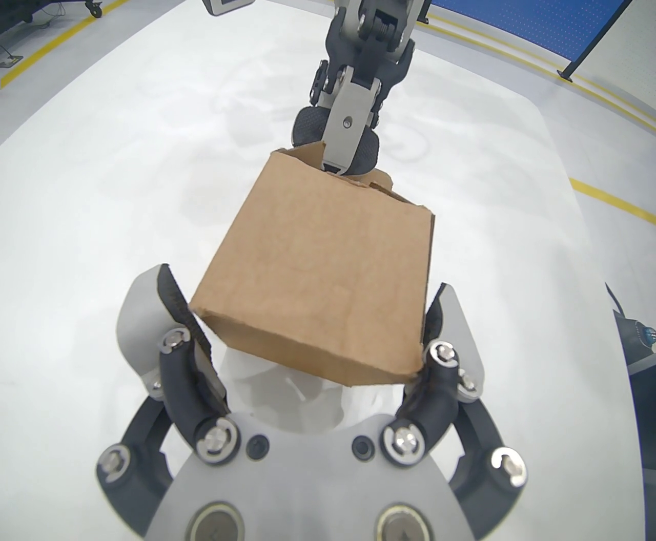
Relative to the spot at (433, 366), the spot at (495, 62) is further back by 1.843 meters.
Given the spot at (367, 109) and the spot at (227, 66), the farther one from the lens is the spot at (227, 66).
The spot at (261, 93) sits 0.260 meters from the camera.
